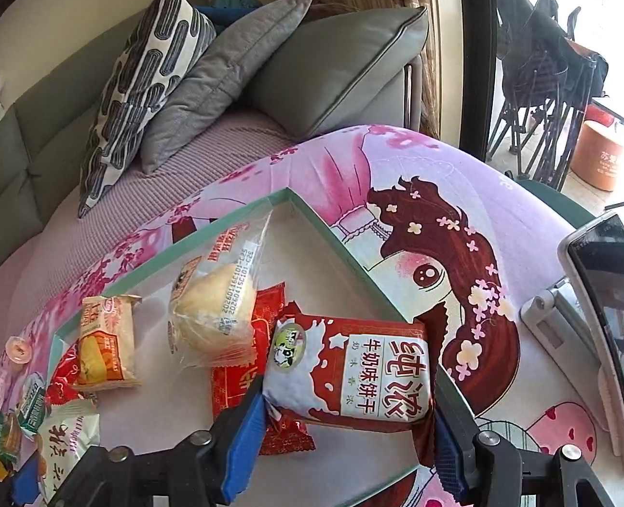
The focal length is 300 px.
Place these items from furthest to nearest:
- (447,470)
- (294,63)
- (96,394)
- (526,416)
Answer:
(294,63)
(96,394)
(526,416)
(447,470)

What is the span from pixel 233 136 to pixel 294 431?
1.449ft

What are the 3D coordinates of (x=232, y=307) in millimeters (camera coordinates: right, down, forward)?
(-41, 26, 146)

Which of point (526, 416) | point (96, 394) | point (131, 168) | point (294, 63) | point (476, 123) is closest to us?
point (526, 416)

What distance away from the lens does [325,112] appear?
393 millimetres

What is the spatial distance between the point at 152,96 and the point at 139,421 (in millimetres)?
442

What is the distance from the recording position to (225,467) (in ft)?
0.199

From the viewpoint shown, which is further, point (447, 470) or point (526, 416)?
point (526, 416)

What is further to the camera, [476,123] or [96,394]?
[476,123]

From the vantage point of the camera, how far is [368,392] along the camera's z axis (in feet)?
0.294

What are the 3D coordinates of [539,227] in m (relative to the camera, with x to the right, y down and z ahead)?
(0.194, -0.031, 0.201)

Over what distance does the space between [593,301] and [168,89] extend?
22.12 inches

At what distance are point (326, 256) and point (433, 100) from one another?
24.19 inches

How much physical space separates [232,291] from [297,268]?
82 mm

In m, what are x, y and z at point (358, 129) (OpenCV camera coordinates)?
(0.060, -0.176, 0.388)

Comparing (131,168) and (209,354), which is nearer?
(209,354)

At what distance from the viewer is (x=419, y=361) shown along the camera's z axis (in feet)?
0.304

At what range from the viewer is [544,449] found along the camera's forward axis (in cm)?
9.5

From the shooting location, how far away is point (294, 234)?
0.825ft

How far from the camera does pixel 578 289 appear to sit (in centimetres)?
10.7

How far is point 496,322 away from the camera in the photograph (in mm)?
159

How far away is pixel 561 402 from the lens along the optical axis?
0.364ft

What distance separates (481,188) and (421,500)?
259 millimetres
